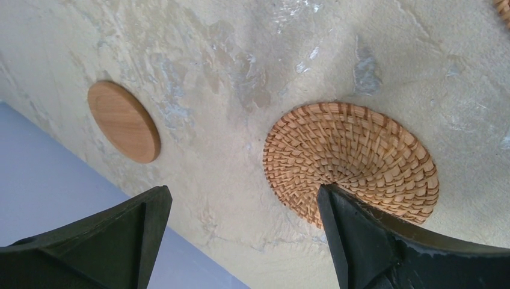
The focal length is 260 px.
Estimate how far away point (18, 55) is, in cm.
29.1
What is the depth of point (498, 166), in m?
0.119
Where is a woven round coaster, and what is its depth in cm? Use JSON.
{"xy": [335, 142], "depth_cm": 14.9}
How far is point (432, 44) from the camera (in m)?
0.105
